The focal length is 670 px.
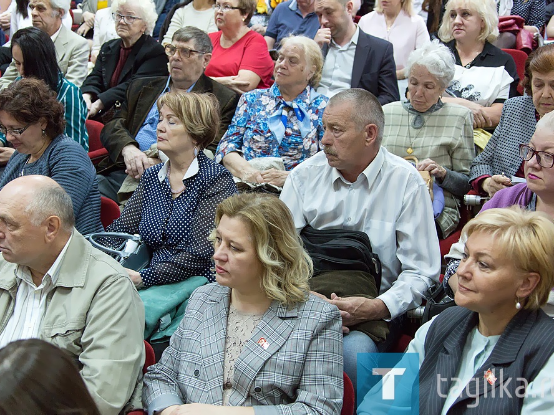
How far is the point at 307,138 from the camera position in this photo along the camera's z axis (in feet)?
12.0

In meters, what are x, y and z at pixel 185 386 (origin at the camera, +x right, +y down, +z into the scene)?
(-0.29, 0.56, 2.11)

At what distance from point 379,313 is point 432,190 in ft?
3.20

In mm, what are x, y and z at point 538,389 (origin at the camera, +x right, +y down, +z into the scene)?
(666, 465, 1726)

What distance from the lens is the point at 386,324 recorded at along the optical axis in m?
2.53

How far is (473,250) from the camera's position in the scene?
1913mm

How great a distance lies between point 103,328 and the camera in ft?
6.76

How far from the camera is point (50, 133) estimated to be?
323 cm

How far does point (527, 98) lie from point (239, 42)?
82.5 inches

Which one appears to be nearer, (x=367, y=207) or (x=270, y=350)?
(x=270, y=350)

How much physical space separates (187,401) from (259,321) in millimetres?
335

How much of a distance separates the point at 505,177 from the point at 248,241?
153 cm

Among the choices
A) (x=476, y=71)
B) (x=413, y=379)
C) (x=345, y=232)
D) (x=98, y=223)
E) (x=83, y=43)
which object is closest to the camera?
(x=413, y=379)

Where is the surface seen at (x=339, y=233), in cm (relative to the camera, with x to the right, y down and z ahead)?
(24, 10, 263)

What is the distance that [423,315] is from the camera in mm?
2557

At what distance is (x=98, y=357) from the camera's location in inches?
80.1

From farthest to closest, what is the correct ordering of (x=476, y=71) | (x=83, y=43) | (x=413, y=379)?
(x=83, y=43) → (x=476, y=71) → (x=413, y=379)

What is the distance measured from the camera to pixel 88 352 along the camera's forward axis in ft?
6.74

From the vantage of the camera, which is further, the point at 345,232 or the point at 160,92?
the point at 160,92

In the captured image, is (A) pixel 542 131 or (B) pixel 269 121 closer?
(A) pixel 542 131

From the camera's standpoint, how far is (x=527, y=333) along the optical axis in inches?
71.6

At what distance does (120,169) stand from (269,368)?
2256 mm

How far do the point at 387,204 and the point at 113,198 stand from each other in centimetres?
180
